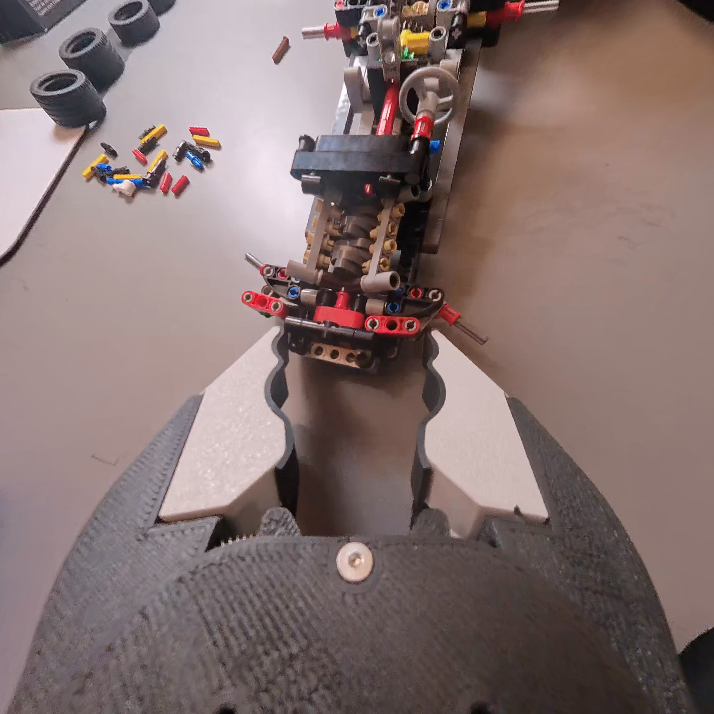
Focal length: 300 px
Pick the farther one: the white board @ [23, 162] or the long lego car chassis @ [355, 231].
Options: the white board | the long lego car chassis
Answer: the white board
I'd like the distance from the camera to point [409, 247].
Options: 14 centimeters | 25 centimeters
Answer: 14 centimeters
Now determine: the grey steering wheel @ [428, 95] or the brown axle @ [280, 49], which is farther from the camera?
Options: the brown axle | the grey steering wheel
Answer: the brown axle
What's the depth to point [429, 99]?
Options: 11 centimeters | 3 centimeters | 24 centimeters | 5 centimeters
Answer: 11 centimeters
